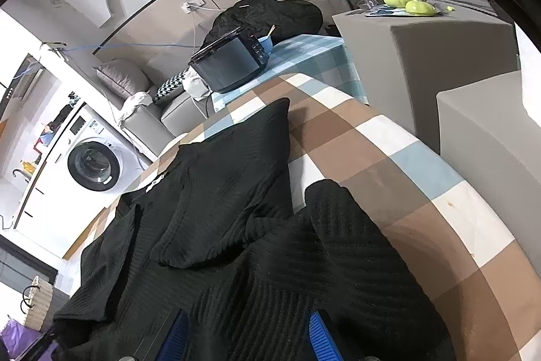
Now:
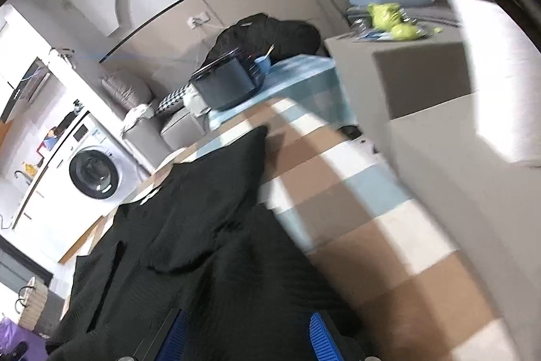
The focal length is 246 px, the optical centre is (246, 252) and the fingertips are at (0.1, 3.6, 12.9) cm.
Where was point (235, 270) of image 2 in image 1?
[277, 262]
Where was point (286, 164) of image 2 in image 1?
[314, 140]
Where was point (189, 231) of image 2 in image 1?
[207, 219]
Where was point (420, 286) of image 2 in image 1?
[483, 280]
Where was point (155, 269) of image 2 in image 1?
[169, 265]
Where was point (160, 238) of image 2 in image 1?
[171, 229]
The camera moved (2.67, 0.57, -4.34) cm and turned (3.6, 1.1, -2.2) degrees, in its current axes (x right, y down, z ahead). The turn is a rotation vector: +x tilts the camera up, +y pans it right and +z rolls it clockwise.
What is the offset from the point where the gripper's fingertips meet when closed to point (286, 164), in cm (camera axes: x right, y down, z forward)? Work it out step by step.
Same point in image 1: (314, 140)
Lens distortion: too large to triangulate
Depth by eye ≈ 31.2 cm
Right of the camera ≈ 5.4 cm
Down from the camera ≈ -11.9 cm
Offset = (right, down, depth) - fingertips = (5.4, -11.9, 31.2) - (0.1, 3.6, 12.9) = (5.3, -15.5, 18.3) cm
Between the fingers? no
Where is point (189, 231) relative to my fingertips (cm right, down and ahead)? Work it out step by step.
Same point in image 1: (207, 219)
Lens distortion: too large to triangulate
Depth by eye ≈ 30.9 cm
Right of the camera ≈ -7.3 cm
Down from the camera ≈ -2.8 cm
Offset = (right, down, depth) - fingertips = (-7.3, -2.8, 30.9) - (0.1, 3.6, 12.9) = (-7.4, -6.4, 18.0) cm
Between the fingers? no
